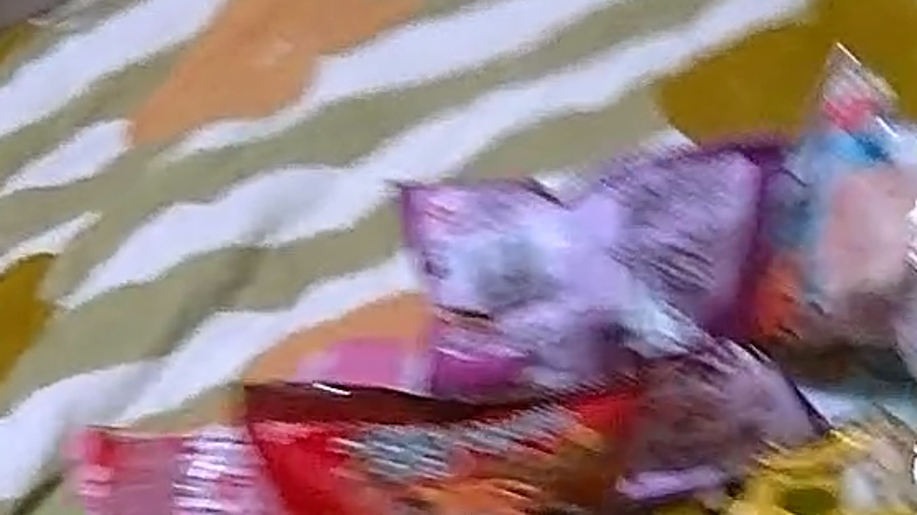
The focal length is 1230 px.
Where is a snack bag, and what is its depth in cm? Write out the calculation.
Position in the image: (555, 292)
Edge pixels: (426, 295), (760, 249)
Apparent size = sqrt((760 - 426)^2 + (295 - 249)^2) = 337 px
Actual size: about 10.5 cm
Distance = focal length * actual size / apparent size = 1230 * 10.5 / 337 = 38.3 cm
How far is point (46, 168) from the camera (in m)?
0.991
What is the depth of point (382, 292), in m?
0.785
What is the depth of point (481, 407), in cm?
31.7
